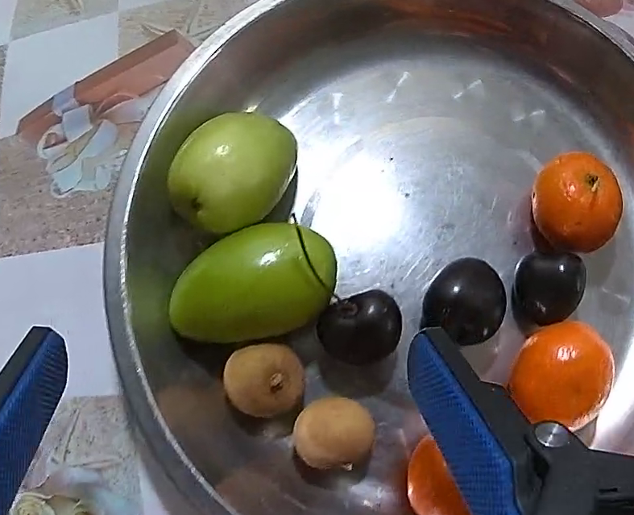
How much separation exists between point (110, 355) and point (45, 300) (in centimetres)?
3.9

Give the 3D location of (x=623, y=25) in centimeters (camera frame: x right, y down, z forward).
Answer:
(17.1, -11.4, 20.7)

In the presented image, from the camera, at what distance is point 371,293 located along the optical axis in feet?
0.517

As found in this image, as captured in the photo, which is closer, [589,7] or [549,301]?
[549,301]

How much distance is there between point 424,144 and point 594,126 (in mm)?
81

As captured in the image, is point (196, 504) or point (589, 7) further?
point (589, 7)

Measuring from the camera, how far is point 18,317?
0.180 meters

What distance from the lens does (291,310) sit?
0.499 ft

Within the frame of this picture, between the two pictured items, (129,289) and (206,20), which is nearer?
(129,289)

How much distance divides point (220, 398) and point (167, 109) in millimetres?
104

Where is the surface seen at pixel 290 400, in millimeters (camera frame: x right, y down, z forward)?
(-7, 46, 154)

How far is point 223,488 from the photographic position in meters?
0.137

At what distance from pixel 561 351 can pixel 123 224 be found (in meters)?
0.149

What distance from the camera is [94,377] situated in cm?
17.4

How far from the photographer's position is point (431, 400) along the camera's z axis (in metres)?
0.106

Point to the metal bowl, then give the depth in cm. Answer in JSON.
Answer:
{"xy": [421, 2], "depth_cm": 18.7}

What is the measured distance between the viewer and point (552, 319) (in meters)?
0.160

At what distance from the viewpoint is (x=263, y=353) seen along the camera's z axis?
0.153 meters
